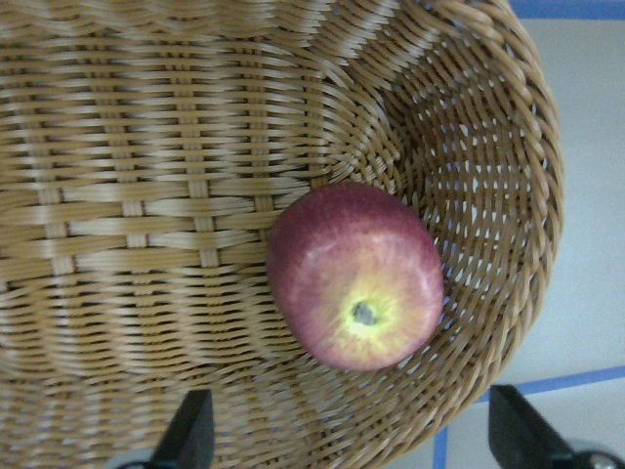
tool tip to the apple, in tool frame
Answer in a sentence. You'd move 0 centimeters right, 4 centimeters up and 2 centimeters forward.
